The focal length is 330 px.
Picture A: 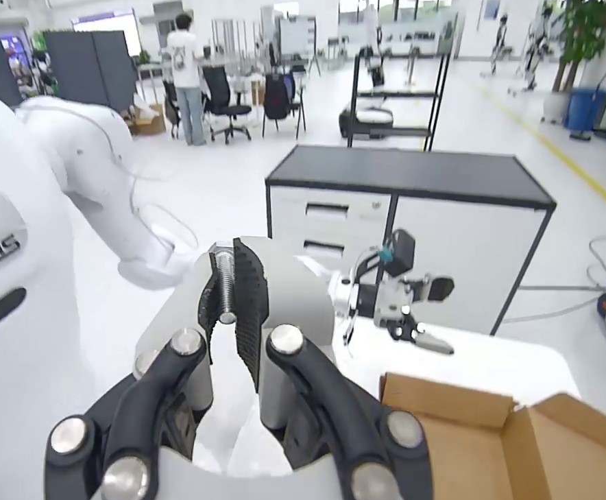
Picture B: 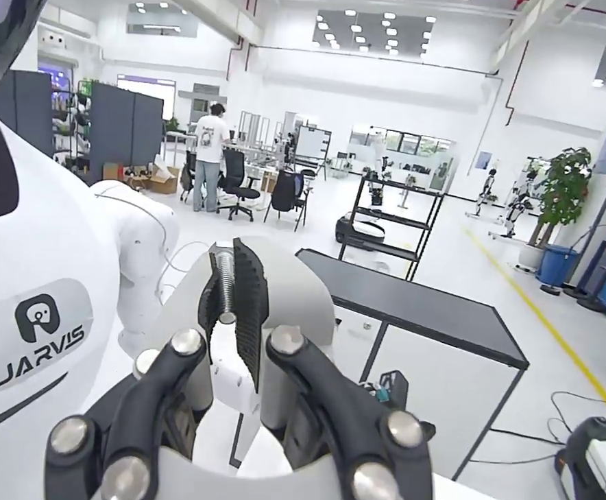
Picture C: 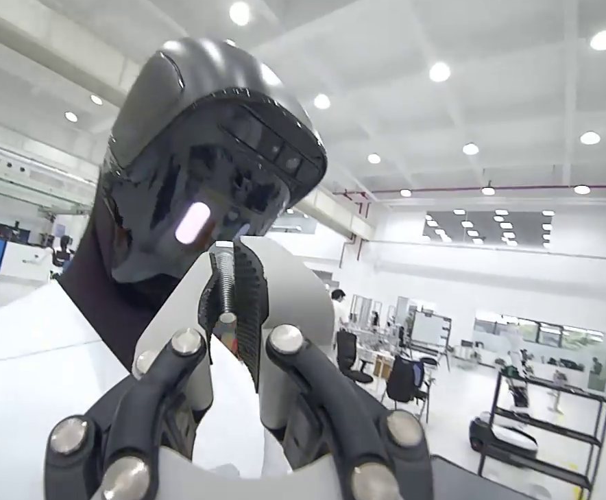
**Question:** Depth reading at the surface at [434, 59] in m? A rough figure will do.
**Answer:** About 4.4m.

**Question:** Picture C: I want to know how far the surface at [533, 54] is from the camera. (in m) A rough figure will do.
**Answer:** About 4.2m.

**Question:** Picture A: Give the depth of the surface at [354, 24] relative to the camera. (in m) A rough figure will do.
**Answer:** About 5.7m.

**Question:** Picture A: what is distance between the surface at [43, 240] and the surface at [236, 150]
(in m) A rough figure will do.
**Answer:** About 3.7m.

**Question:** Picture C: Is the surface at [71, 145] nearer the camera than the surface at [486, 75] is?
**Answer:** No.

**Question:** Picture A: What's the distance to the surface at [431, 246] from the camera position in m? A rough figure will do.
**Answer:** About 1.0m.

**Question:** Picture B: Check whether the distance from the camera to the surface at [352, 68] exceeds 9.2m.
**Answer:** No.

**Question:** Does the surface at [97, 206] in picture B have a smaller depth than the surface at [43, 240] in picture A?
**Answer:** No.

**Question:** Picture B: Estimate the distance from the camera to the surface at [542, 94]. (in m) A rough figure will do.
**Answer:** About 6.0m.

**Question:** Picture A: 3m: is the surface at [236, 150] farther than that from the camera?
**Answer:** Yes.

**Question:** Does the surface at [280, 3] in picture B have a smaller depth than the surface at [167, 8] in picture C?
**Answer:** No.

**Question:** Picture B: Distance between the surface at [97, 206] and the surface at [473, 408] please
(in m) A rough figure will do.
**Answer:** About 1.1m.

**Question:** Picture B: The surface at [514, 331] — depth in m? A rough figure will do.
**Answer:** About 3.1m.

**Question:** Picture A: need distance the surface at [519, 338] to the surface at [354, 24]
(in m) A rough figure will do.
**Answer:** About 5.9m.

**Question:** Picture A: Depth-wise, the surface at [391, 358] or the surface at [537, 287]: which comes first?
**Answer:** The surface at [391, 358].

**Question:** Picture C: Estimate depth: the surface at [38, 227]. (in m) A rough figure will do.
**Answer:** About 6.0m.

